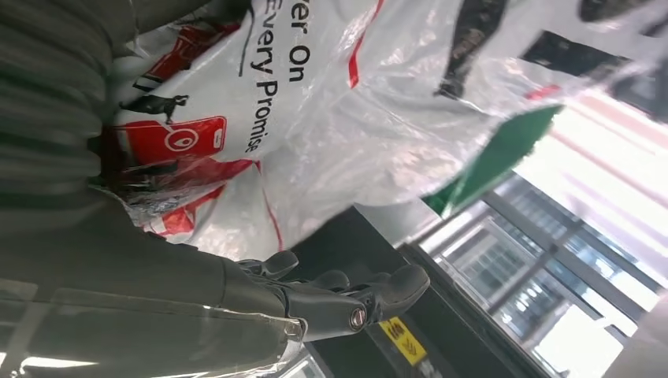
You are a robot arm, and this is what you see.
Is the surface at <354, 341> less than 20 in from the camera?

yes

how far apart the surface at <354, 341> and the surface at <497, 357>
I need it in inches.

4.5 in

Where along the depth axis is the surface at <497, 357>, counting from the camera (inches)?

10.6 in

